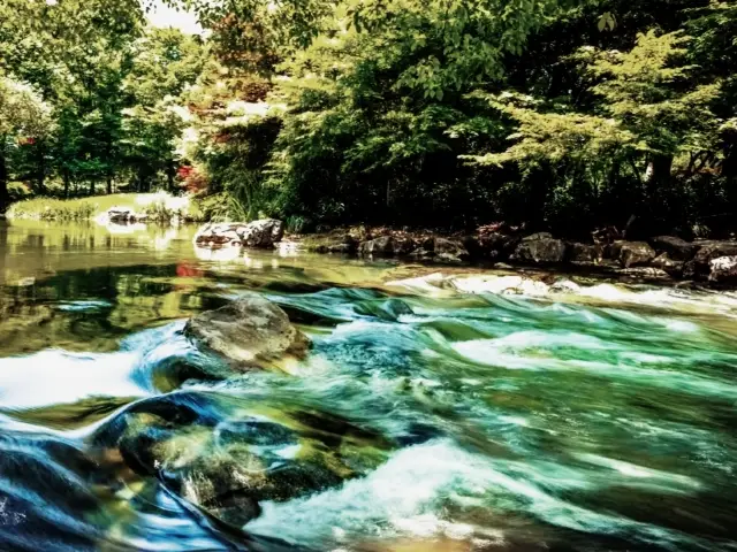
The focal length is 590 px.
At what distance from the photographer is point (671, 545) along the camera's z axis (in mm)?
2375

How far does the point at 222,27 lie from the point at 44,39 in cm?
541

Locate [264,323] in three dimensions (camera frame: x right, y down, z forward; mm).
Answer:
(-871, 399, 4969)

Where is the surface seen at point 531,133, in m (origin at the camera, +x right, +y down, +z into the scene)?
(3.42, -2.98, 12.46)

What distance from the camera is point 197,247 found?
14.8m

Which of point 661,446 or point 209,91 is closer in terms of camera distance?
point 661,446

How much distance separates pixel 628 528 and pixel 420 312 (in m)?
4.82

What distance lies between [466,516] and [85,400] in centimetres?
241

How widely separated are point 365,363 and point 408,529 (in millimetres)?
2515

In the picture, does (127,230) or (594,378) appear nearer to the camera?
(594,378)

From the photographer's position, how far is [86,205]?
30.2m

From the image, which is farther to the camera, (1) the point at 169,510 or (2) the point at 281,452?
(2) the point at 281,452

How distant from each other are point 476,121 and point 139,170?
102ft

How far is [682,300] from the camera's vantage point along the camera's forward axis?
28.6 ft

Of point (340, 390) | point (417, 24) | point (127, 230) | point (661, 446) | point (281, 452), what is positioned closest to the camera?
point (281, 452)

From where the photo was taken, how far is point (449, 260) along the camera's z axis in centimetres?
1323

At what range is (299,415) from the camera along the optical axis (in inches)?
135

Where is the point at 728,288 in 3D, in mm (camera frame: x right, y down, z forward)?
(6011, 202, 9930)

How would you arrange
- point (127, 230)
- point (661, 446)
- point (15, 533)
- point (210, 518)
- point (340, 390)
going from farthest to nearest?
1. point (127, 230)
2. point (340, 390)
3. point (661, 446)
4. point (210, 518)
5. point (15, 533)

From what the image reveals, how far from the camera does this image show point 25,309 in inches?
238

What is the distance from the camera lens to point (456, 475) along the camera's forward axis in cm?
293

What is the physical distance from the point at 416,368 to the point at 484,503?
7.20 feet

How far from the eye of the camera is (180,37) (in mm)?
21484
